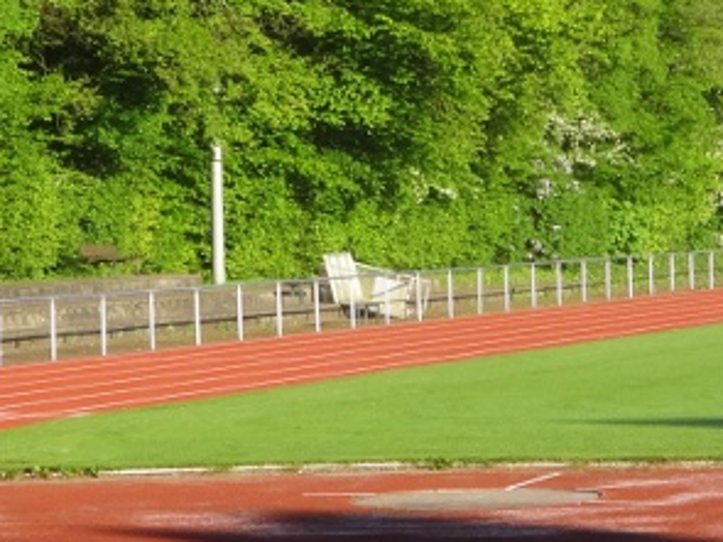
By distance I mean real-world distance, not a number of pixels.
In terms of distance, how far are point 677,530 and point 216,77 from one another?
3764 cm

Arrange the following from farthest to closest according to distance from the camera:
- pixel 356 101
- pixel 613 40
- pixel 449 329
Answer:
pixel 613 40
pixel 356 101
pixel 449 329

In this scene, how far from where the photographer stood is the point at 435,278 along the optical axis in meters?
54.2

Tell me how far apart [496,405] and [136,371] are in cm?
875

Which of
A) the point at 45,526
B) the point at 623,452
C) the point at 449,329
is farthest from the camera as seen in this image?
the point at 449,329

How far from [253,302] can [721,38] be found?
115 ft

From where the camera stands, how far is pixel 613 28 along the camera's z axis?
74359 millimetres

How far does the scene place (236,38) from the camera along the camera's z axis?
56.4m

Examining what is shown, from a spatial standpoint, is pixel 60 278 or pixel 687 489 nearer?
pixel 687 489

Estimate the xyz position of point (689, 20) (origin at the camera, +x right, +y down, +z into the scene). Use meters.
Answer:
(9.32, -7.12, 79.12)

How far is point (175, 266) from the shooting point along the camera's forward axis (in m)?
58.7

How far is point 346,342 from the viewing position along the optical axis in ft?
147

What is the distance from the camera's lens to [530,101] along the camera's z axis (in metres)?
67.9

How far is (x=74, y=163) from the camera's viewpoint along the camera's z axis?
186 ft

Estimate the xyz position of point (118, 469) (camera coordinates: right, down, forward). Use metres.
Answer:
(-2.06, 1.69, 23.31)

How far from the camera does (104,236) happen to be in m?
56.3

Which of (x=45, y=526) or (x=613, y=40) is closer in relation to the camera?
(x=45, y=526)

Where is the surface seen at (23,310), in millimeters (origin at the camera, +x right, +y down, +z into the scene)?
(-5105, 597, 41409)

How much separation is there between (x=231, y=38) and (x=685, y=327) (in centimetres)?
1212

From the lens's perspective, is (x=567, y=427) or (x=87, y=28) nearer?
(x=567, y=427)

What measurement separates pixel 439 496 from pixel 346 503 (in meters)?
0.77

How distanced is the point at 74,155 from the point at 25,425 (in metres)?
28.1

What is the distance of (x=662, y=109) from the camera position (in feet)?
258
